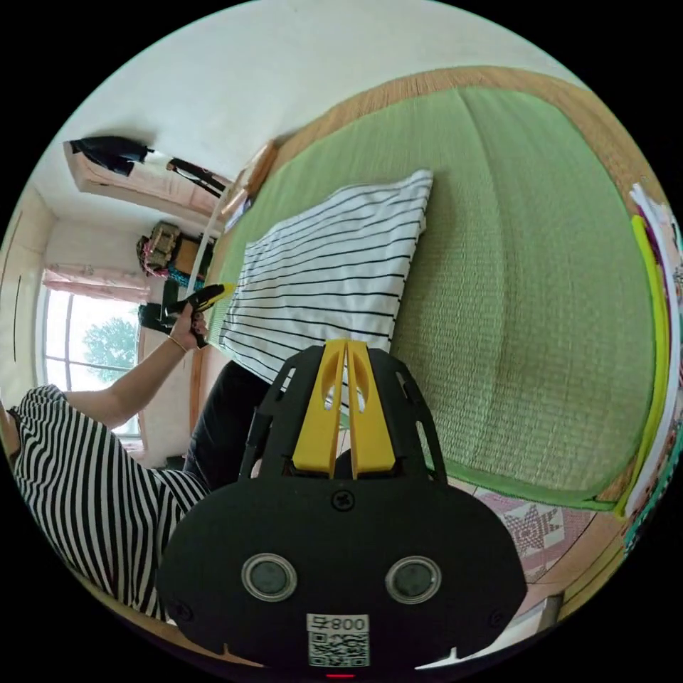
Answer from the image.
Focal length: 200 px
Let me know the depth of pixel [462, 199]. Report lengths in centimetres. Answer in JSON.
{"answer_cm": 18.0}
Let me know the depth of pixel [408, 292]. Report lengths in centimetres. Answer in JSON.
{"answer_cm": 21.7}
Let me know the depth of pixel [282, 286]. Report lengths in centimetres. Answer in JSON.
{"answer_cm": 36.4}
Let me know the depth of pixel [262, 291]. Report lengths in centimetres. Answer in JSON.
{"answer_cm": 42.0}
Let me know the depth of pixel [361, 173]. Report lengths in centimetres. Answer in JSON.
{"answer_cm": 29.4}
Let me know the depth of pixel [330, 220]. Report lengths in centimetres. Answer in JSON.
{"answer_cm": 31.3}
